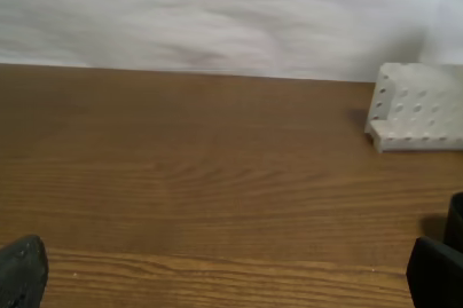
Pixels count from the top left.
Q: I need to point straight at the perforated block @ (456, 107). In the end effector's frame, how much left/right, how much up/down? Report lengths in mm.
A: right: 250 mm / down: 103 mm
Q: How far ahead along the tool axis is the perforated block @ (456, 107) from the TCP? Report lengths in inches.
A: 13.4 in
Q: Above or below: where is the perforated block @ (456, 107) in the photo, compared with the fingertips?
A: above
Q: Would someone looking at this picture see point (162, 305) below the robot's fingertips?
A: yes
